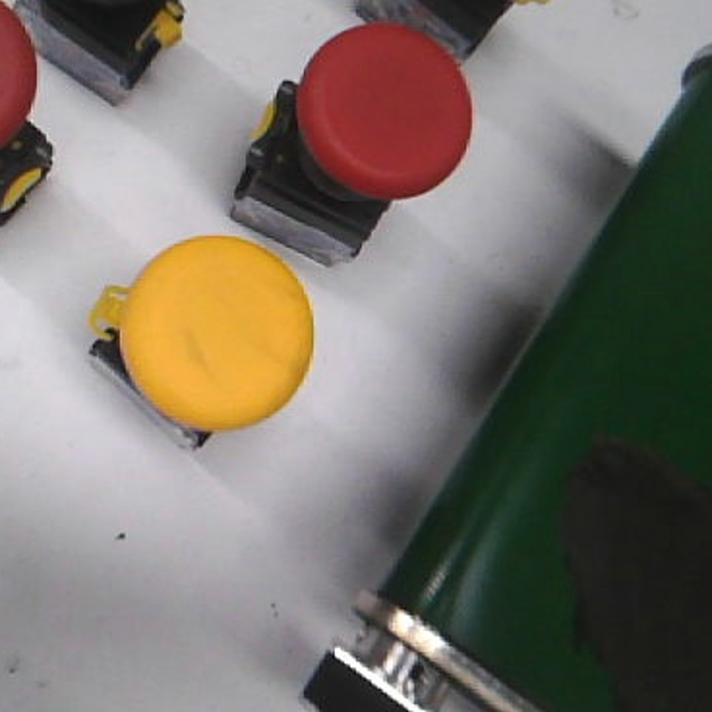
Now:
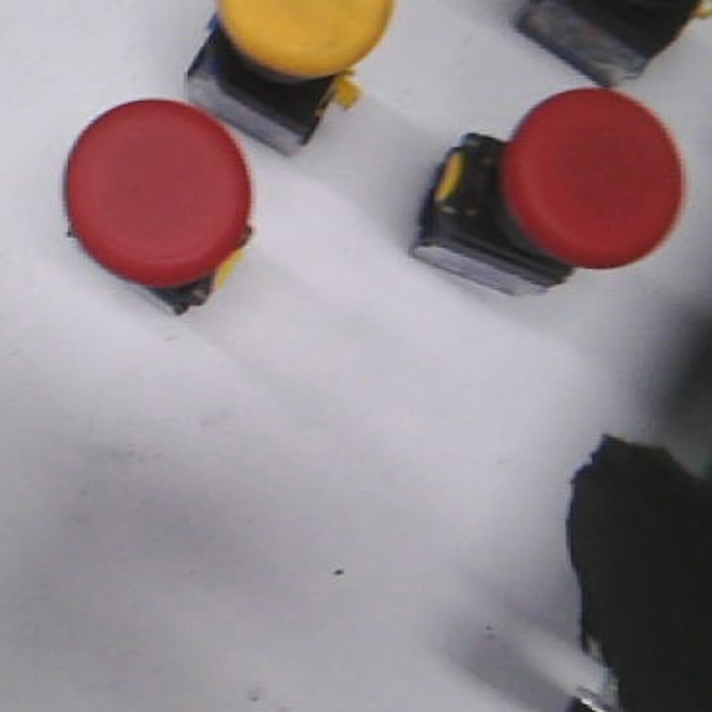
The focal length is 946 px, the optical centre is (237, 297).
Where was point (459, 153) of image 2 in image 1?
[274, 100]
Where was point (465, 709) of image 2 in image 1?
[243, 689]
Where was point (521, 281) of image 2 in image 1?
[331, 242]
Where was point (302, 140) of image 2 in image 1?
[126, 82]
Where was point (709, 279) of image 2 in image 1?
[521, 271]
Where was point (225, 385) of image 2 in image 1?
[22, 329]
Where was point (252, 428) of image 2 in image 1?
[46, 376]
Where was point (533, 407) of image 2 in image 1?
[340, 380]
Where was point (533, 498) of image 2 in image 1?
[332, 473]
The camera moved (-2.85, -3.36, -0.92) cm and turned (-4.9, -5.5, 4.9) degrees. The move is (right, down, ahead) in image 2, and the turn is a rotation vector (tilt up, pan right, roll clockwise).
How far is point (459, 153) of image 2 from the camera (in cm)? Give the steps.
Match in image 1: (274, 100)
Lens distortion: small
Corrected for the turn = (274, 100) rotated by (4.9, 5.5, -4.9) degrees = (346, 6)
Parallax in y = 6 - 153 = -147 px
Pixels from centre = 6 - 297 = -291 px
Depth = (focal length * move down - pixels from centre * move ahead) / parallax = (946 * (-3.36) - (-291) * (-0.92)) / (-147) = (-3178.56 - 267.72) / (-147) = -3446.28 / (-147) = 23.4 cm
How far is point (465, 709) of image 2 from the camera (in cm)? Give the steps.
Match in image 1: (243, 689)
Lens distortion: small
Corrected for the turn = (243, 689) rotated by (4.9, 5.5, -4.9) degrees = (362, 594)
Parallax in y = 594 - 709 = -115 px
Pixels from centre = 594 - 297 = 297 px
Depth = (focal length * move down - pixels from centre * move ahead) / parallax = (946 * (-3.36) - 297 * (-0.92)) / (-115) = (-3178.56 - (-273.24)) / (-115) = -2905.32 / (-115) = 25.3 cm
